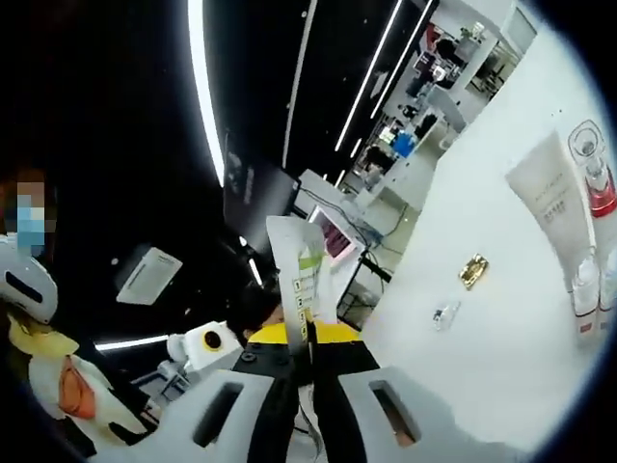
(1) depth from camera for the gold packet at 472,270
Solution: 0.28 m
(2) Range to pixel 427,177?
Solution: 2.28 m
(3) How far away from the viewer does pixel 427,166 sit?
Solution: 2.17 m
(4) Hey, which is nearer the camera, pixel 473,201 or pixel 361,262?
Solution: pixel 473,201
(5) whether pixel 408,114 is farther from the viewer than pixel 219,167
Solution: yes
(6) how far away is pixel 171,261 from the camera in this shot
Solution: 2.51 m
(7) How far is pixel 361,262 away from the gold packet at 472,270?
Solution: 0.43 m
